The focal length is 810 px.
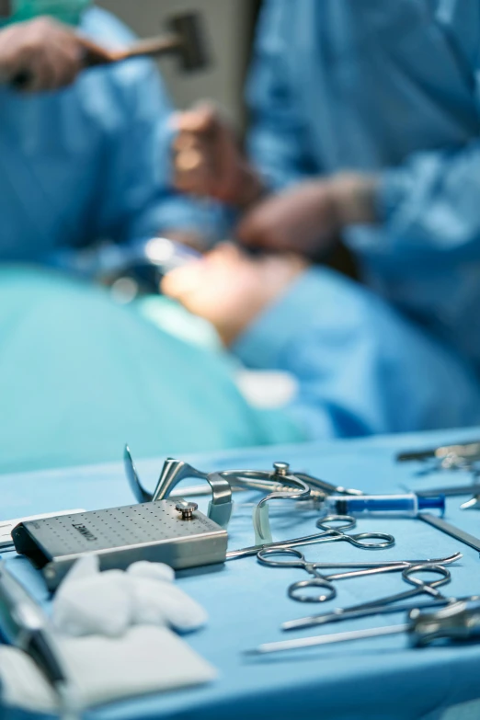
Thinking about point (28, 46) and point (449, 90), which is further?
point (449, 90)

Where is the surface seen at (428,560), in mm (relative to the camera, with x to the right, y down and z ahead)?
(140, 149, 603)

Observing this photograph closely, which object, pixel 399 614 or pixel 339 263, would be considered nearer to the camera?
pixel 399 614

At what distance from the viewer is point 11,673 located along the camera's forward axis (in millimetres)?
416

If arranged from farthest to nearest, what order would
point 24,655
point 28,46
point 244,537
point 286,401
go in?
point 286,401
point 28,46
point 244,537
point 24,655

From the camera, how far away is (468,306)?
1.68 metres

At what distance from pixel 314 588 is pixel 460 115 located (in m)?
1.28

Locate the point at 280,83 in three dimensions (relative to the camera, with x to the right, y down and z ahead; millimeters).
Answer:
(103, -698, 2049)

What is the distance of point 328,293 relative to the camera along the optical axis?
161 cm

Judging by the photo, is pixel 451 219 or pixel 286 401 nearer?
pixel 286 401

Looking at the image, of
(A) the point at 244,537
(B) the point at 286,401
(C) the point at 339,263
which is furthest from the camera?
(C) the point at 339,263

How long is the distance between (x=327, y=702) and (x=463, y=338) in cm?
135

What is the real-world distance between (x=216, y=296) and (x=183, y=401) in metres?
0.54

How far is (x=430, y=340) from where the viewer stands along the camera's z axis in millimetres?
1669

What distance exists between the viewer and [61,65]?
1.20 metres

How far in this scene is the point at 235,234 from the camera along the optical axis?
192 centimetres

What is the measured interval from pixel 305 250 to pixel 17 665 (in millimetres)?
1523

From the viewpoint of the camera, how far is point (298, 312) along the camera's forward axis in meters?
1.58

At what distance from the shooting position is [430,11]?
4.13ft

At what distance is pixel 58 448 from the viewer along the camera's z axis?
964 mm

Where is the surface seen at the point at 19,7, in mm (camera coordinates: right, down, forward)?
(-303, -484, 1116)

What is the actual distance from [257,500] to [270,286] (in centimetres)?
94

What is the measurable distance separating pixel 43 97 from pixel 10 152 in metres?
0.17
